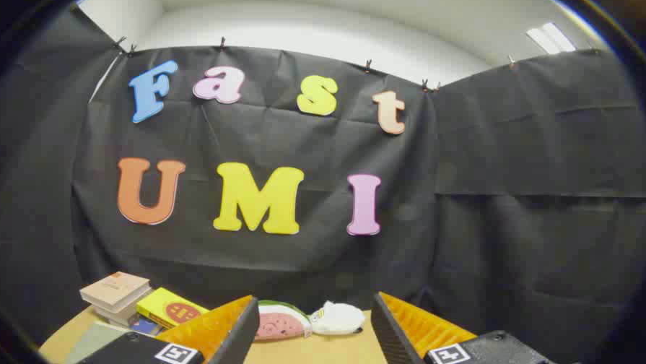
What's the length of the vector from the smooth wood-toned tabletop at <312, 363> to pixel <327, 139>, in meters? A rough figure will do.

~0.99 m

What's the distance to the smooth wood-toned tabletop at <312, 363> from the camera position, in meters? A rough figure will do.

~0.44 m

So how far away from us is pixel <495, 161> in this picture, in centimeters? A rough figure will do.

~81 cm

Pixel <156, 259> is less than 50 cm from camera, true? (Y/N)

N

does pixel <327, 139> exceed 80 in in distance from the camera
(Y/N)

N

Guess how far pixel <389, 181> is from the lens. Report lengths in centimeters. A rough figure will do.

~107 cm

